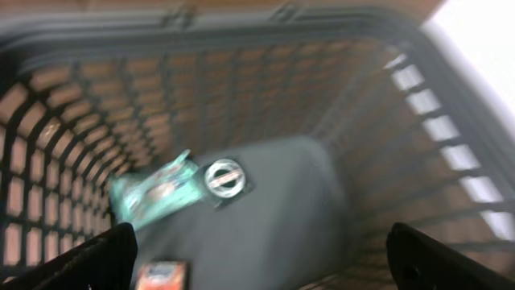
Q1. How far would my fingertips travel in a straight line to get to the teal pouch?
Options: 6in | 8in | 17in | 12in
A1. 12in

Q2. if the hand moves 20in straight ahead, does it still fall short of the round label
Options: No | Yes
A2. No

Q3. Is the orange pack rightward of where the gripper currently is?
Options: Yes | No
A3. No

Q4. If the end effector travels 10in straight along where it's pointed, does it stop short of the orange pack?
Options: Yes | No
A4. No

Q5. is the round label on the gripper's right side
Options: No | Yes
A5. No

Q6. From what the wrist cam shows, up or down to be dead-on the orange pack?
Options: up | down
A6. down

